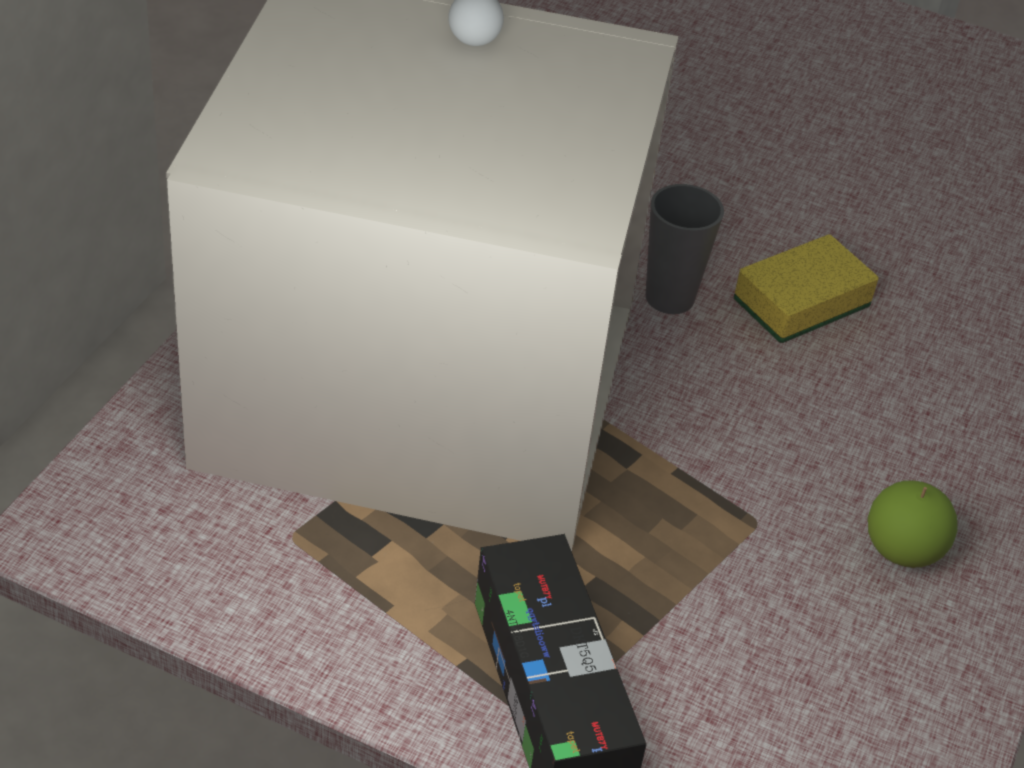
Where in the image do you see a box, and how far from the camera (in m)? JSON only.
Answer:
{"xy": [554, 658], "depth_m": 1.252}

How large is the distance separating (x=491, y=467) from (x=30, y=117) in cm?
129.8

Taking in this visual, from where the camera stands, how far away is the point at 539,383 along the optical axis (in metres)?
1.297

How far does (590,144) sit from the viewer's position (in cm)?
130.9

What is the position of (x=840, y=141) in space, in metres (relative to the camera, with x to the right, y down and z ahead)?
(0.341, -0.251, 1.845)

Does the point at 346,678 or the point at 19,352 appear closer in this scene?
the point at 346,678

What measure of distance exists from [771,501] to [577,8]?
74.1cm

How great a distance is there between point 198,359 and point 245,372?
3.7 cm

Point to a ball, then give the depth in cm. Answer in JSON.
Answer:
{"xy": [476, 20], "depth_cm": 135.7}

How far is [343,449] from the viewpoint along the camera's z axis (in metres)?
1.389

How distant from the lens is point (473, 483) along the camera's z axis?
138.4 cm

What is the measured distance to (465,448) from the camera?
4.460 ft

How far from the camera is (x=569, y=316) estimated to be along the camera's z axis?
124.7 centimetres

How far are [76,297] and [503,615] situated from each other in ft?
5.237

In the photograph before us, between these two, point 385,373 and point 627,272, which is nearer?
point 385,373

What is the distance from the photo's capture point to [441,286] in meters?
1.252

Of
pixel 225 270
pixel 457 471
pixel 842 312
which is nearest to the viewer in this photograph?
pixel 225 270

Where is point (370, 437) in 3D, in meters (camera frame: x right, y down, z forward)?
(-0.109, 0.041, 1.373)

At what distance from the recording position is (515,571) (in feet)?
4.285
